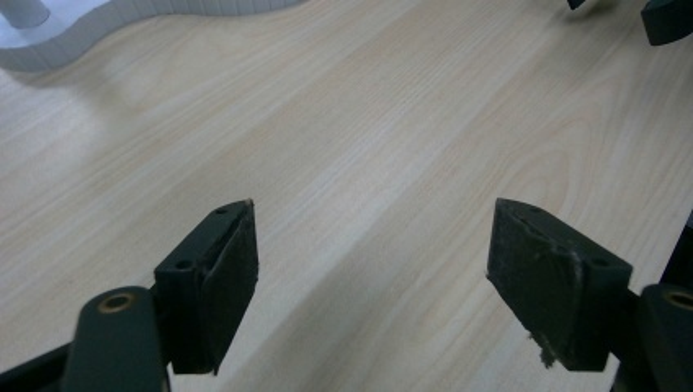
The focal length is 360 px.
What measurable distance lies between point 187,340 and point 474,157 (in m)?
0.15

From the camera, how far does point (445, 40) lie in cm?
22.2

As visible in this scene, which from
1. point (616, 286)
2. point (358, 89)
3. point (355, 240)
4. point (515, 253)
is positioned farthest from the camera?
point (358, 89)

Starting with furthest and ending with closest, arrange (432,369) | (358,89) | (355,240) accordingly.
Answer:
(358,89), (355,240), (432,369)

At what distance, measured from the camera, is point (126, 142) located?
0.17 m

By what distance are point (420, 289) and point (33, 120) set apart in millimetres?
209

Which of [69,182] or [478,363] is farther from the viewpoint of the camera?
[69,182]

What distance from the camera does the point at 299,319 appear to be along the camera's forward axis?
0.14 meters

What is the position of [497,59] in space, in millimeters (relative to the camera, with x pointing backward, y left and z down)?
(-216, -92, -84)

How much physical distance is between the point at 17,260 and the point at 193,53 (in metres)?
0.14

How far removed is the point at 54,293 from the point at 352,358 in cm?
12.1

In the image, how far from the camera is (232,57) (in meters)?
0.21

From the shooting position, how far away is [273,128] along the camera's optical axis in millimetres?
183

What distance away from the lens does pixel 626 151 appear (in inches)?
7.34

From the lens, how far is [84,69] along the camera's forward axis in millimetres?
198

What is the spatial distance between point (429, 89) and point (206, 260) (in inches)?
6.58

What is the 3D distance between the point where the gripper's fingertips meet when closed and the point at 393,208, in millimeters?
52

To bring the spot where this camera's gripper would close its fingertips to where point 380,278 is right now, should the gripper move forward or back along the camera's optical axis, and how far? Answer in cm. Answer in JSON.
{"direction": "forward", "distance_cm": 3.5}

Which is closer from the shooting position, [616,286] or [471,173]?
[616,286]

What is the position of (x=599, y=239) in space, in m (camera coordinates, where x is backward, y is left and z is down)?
(-0.162, -0.116, 0.020)

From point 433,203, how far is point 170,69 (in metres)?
0.16

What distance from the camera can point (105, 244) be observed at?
0.494 feet

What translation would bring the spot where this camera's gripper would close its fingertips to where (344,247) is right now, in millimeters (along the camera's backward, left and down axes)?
(-41, 11, 15)

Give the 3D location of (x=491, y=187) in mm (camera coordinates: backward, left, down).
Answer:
(-172, -70, -5)

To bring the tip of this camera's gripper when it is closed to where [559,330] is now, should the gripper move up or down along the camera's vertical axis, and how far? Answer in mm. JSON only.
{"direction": "down", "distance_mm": 20}

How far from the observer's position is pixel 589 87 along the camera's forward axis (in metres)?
0.21

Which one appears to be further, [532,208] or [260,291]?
[260,291]
